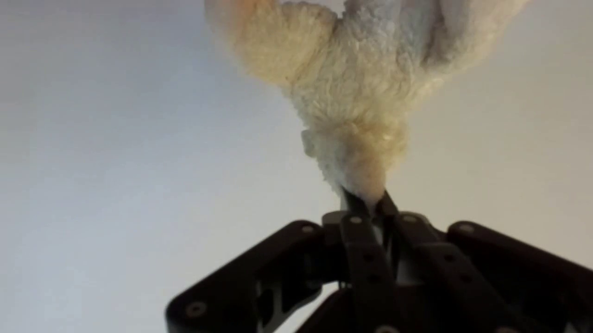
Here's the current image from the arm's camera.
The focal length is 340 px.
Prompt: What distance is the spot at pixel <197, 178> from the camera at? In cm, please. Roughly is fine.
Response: 44 cm.

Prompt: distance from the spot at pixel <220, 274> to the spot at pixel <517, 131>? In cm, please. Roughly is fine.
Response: 44 cm.

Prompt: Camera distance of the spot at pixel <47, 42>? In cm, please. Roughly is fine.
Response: 41 cm.

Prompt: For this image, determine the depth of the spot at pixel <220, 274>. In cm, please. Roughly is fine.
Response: 10 cm.

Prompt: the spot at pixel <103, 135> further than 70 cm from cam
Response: No.

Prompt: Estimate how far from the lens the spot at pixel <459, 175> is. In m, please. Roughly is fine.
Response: 0.43 m.

